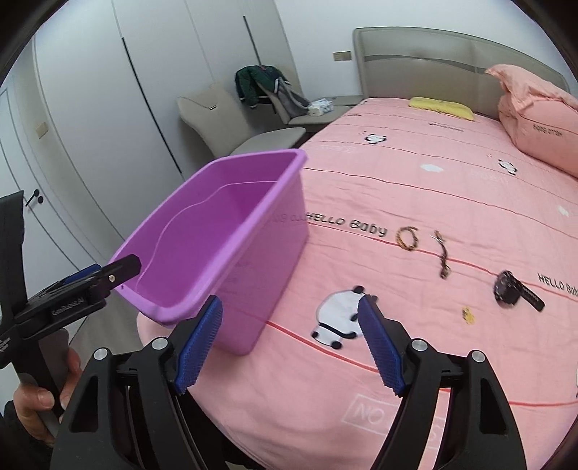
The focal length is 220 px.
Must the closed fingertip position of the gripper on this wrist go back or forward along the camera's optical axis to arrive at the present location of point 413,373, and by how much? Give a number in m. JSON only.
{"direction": "back", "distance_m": 0.067}

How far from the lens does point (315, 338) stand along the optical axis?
0.321m

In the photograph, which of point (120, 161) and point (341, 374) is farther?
point (120, 161)

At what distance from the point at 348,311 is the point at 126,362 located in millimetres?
326

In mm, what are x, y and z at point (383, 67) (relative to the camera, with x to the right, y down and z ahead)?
(693, -1337, 1135)

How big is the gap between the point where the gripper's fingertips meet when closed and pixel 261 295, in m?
0.203

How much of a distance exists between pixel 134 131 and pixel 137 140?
5.5cm

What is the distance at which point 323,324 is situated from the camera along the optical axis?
1.093 ft

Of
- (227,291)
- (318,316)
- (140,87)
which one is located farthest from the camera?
(140,87)

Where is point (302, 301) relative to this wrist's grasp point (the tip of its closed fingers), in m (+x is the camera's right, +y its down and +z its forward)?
(0.019, 0.057, 0.245)

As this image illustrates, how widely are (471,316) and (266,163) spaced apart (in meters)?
0.475

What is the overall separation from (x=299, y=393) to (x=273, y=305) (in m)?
0.156

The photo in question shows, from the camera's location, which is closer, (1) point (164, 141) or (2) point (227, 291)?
(2) point (227, 291)

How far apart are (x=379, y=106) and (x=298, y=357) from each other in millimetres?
1485

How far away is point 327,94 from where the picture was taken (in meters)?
1.738

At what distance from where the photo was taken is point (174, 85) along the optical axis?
0.903 meters

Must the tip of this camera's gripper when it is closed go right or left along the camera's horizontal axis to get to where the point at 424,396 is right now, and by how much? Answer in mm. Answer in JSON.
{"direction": "right", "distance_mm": 41}

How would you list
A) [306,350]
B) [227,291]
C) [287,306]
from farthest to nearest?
[287,306] > [306,350] > [227,291]

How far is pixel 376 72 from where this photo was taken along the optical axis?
3.944 feet

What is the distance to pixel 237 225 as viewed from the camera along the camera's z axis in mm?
562

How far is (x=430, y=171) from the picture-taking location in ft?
1.863

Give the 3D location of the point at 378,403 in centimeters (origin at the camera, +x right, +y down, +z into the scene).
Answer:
(11.7, 21.0, 22.6)

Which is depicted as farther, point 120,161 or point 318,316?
point 120,161

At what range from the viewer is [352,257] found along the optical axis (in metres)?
0.416

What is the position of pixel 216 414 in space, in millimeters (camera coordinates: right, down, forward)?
(-116, 261, 258)

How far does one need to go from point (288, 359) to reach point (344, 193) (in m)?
0.431

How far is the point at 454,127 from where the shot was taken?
80.9 cm
